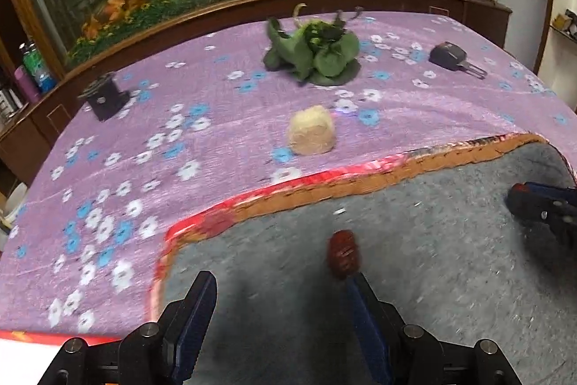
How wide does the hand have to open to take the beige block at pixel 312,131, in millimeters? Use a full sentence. The breadth of the beige block at pixel 312,131 is about 39 mm.
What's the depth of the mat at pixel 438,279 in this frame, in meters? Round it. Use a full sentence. Relative to the camera, the mat at pixel 438,279 sits at a depth of 0.14 m.
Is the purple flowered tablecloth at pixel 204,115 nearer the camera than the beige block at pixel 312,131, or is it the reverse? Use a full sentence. Comparing how far the purple flowered tablecloth at pixel 204,115 and the beige block at pixel 312,131 are from the camera, the nearer is the beige block.
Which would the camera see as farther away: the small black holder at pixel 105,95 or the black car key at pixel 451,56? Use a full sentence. Of the small black holder at pixel 105,95 and the black car key at pixel 451,56, the one farther from the camera is the small black holder.
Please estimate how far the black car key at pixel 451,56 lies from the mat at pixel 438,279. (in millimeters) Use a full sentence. A string stretched from the black car key at pixel 451,56 to the mat at pixel 438,279 would measure 320 mm.
